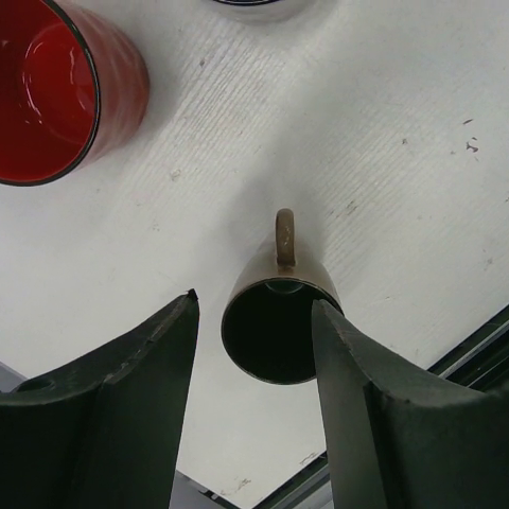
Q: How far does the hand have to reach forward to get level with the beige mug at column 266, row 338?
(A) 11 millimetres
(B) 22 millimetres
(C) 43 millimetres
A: C
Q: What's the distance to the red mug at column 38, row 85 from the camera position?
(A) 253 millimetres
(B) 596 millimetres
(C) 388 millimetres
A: A
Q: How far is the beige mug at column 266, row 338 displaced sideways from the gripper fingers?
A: right: 5 millimetres
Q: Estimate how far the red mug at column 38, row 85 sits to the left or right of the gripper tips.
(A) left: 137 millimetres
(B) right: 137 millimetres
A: A
